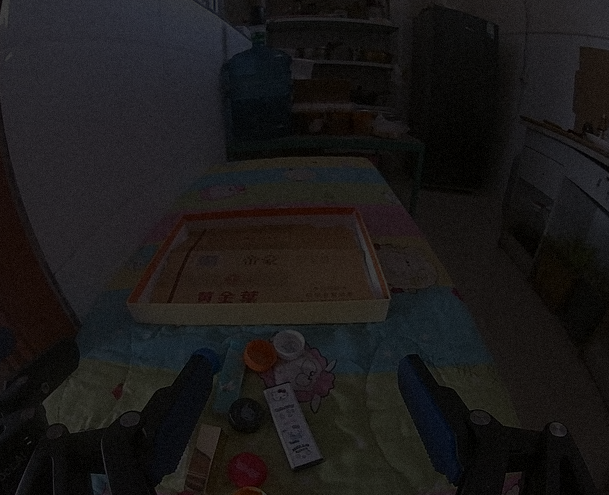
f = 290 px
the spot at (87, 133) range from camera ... 322 millimetres
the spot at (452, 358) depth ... 257 millimetres
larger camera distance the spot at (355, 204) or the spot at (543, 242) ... the spot at (543, 242)
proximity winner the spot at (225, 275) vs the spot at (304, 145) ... the spot at (225, 275)
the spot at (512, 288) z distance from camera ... 1112 millimetres
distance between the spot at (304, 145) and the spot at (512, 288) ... 1131 millimetres
